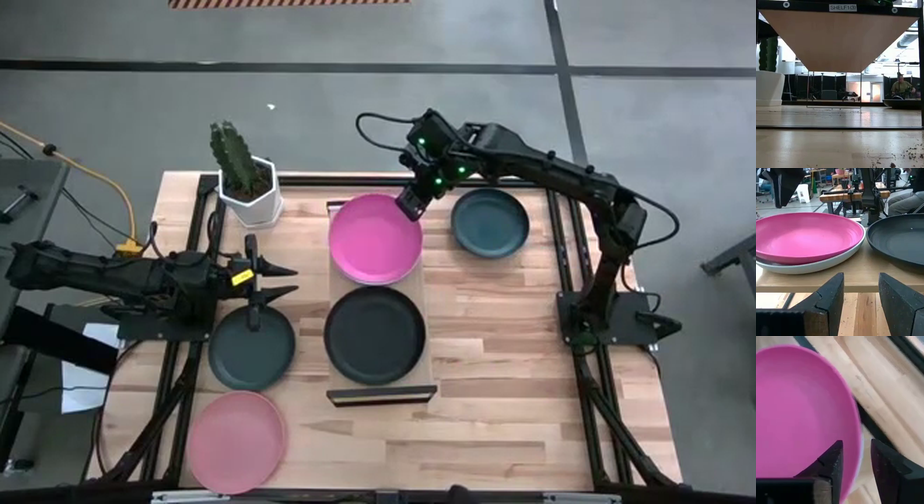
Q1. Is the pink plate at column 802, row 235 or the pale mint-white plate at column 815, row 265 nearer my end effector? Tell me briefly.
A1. The pale mint-white plate — that one's closer.

